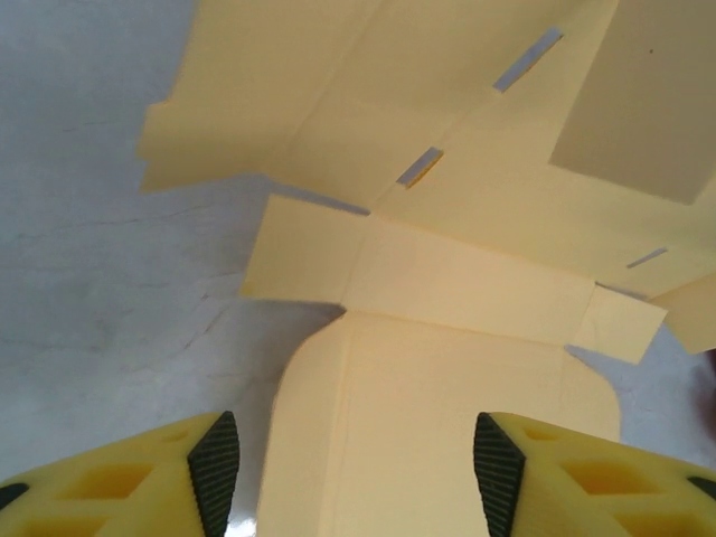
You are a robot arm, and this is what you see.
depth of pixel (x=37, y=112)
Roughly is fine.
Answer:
0.14 m
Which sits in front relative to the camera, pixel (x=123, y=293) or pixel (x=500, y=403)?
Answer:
Pixel (x=123, y=293)
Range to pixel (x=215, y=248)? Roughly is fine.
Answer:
0.16 m
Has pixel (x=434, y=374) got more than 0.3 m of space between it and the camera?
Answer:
No
